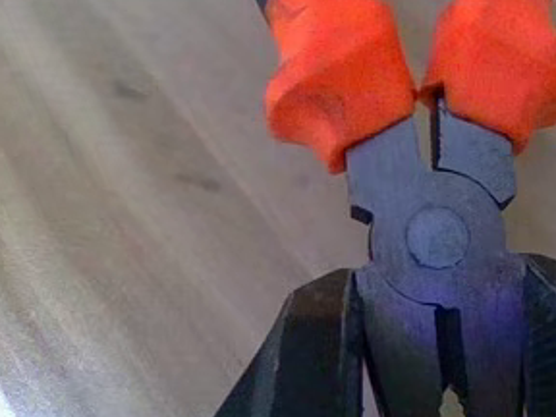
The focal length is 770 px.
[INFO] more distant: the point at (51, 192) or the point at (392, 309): the point at (51, 192)
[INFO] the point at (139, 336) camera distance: 131 millimetres
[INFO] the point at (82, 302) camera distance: 137 millimetres
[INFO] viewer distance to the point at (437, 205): 90 millimetres
